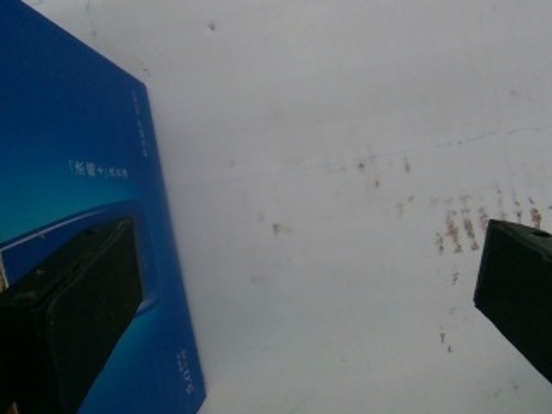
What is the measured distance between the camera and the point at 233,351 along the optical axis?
0.946ft

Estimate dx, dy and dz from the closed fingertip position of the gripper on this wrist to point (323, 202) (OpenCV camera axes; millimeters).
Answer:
(27, -11, 161)

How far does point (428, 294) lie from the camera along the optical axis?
0.271 meters

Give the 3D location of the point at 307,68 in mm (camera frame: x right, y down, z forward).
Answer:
(23, -100, 270)

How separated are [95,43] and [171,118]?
84mm

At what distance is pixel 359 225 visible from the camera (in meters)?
0.273

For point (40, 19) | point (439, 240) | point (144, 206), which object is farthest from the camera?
point (439, 240)

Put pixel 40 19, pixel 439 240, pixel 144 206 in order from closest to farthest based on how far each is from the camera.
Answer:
pixel 40 19, pixel 144 206, pixel 439 240

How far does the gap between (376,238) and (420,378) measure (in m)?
0.108

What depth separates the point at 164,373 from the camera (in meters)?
0.229

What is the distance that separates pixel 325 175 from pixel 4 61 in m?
0.196

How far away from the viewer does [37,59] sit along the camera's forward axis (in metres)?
0.161

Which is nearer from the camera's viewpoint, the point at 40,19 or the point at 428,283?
the point at 40,19

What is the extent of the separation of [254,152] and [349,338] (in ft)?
0.509

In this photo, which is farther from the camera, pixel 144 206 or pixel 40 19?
pixel 144 206

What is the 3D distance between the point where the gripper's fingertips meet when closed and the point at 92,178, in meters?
0.128

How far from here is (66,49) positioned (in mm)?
187

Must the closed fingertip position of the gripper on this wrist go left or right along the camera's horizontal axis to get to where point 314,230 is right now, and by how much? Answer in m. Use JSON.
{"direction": "right", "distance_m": 0.021}

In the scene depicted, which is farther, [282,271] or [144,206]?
[282,271]

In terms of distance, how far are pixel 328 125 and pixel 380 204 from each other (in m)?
0.068

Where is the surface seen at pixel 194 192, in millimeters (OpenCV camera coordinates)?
(-62, -11, 284)

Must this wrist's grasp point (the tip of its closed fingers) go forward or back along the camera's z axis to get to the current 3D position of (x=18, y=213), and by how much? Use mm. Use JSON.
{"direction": "forward", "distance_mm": 21}

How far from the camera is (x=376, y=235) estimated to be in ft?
0.893

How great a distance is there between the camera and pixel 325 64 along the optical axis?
269mm

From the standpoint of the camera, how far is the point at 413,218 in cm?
26.9

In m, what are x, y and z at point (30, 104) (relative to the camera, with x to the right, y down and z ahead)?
(-0.101, -0.042, 0.152)

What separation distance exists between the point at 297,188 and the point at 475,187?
0.124 m
